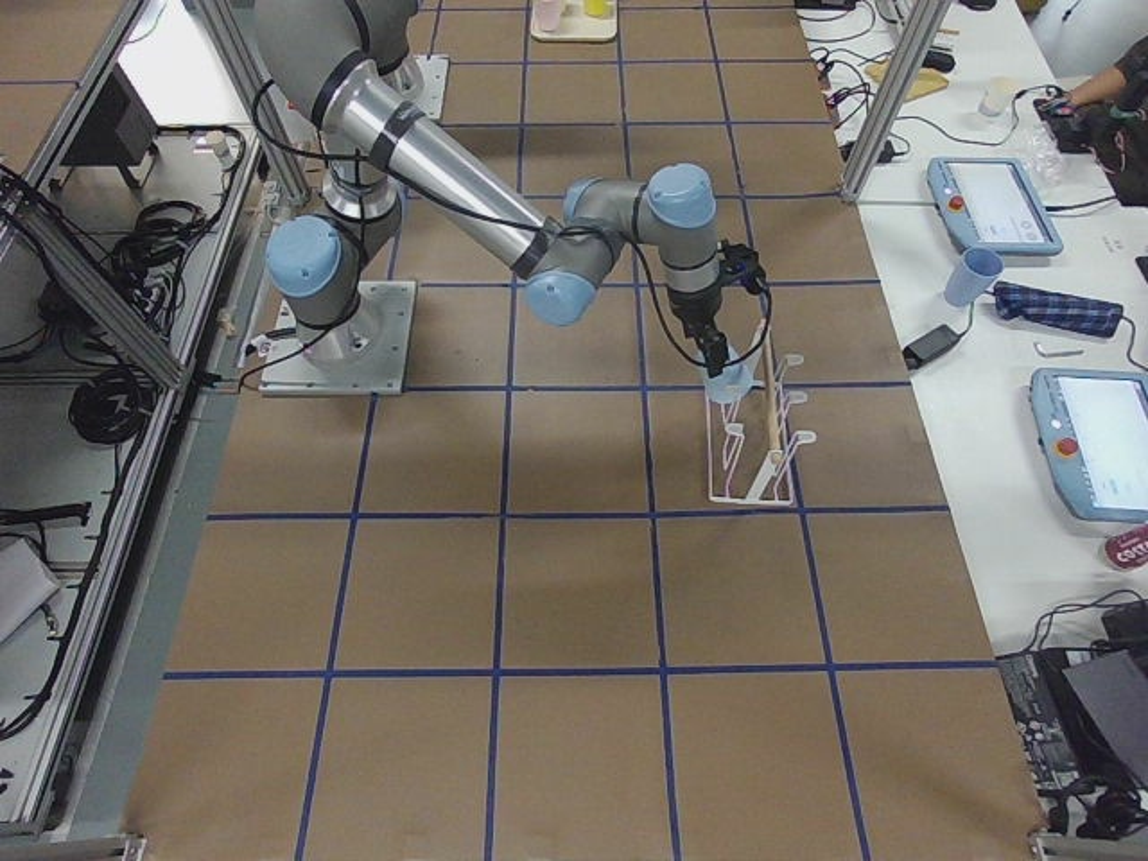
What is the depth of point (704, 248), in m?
0.825
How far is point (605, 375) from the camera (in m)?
1.194
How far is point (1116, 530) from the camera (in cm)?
110.9
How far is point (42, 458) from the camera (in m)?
1.849
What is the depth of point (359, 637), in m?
0.972
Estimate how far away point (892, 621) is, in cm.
97.5
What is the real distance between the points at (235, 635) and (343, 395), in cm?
42.2
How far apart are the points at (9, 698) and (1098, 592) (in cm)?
223.8
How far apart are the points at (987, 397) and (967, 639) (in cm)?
51.5
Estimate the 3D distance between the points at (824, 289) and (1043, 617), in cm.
66.5
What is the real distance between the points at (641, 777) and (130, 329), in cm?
171.3
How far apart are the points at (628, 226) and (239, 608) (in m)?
0.791
